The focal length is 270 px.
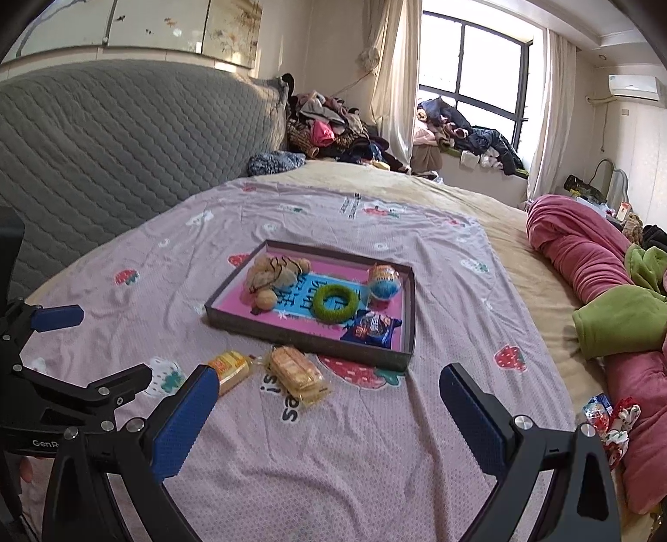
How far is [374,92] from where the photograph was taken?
217.4 cm

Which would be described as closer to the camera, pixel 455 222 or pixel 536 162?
pixel 455 222

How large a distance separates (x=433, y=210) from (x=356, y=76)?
83.88 inches

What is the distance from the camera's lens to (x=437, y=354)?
1.153 feet

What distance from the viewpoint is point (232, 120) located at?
3.539 feet

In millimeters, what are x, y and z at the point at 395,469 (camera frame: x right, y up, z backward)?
(61, -192, -204)

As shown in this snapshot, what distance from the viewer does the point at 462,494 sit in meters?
0.171

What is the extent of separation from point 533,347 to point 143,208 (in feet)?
3.510

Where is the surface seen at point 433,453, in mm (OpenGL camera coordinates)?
(105, -187, -216)

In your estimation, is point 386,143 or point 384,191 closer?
point 384,191

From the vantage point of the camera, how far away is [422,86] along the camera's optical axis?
2.637 metres

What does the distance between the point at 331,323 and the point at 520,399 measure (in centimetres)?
30.6

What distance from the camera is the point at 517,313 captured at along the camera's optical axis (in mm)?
447

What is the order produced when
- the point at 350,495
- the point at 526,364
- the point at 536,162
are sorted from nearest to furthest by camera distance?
the point at 350,495, the point at 526,364, the point at 536,162

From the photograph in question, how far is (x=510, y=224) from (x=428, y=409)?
3.618 feet

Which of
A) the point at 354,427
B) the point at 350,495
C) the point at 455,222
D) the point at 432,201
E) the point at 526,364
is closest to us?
the point at 350,495

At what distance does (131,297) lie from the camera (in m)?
0.372

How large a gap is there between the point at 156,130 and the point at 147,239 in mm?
447

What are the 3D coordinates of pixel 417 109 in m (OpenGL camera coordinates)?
(0.891, 1.739, -2.391)

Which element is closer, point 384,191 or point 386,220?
point 386,220

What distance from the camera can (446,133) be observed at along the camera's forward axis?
7.845 feet

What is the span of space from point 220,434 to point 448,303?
0.422 metres

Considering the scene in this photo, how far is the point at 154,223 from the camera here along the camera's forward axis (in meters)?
0.592
